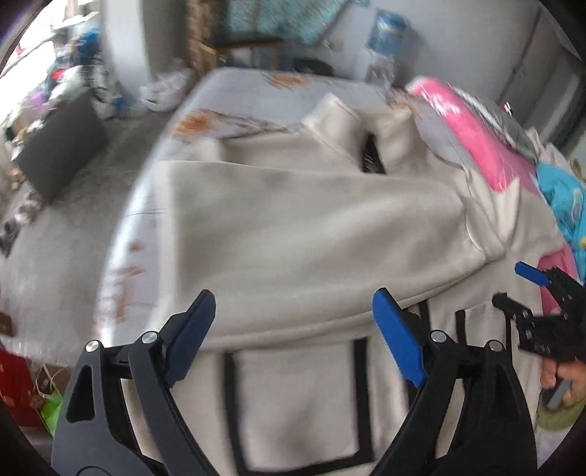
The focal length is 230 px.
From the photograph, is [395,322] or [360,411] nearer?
[395,322]

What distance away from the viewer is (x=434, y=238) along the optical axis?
220 mm

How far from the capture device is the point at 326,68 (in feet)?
4.260

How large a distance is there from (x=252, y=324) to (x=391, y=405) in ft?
0.466

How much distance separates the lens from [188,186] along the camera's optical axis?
205mm

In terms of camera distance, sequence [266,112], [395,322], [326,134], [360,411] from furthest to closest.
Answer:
[266,112], [326,134], [360,411], [395,322]

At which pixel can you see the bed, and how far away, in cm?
(256, 84), 38.6 cm

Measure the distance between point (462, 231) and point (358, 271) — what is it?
165 mm

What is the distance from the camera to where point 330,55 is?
1.383 meters

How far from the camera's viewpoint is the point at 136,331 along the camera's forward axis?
14.6 centimetres

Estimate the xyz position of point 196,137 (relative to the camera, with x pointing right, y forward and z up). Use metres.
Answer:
(-0.138, 0.274, 0.136)

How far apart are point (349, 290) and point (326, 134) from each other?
19.1 centimetres

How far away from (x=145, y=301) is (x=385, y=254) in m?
0.228

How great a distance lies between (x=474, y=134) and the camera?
396 millimetres

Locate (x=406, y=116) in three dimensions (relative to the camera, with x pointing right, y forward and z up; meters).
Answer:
(0.159, 0.260, 0.167)

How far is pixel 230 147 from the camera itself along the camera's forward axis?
0.249 metres

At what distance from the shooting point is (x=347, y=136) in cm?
25.9

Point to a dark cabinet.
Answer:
(62,147)

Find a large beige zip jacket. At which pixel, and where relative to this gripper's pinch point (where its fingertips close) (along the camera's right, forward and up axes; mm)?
(300, 234), offset (6, 83, 34)

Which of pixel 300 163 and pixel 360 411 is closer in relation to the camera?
pixel 360 411
